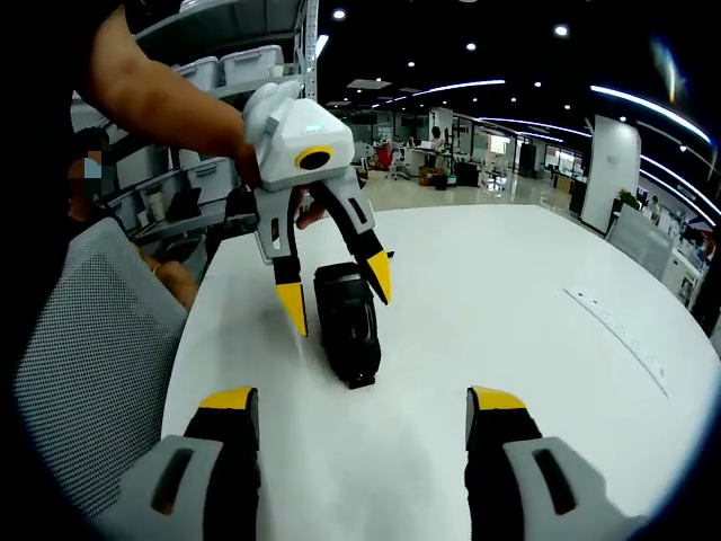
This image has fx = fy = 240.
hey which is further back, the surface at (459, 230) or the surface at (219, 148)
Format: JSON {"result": "surface at (459, 230)"}
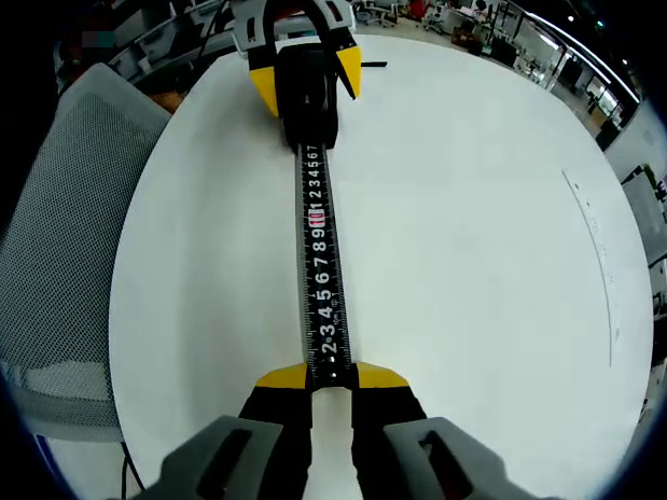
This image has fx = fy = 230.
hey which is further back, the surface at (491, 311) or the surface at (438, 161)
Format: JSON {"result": "surface at (438, 161)"}
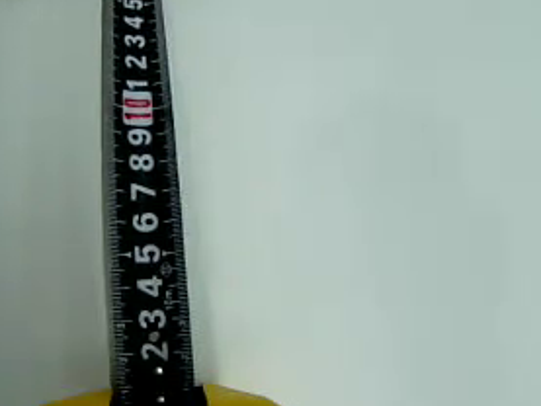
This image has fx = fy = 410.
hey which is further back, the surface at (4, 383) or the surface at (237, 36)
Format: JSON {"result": "surface at (237, 36)"}
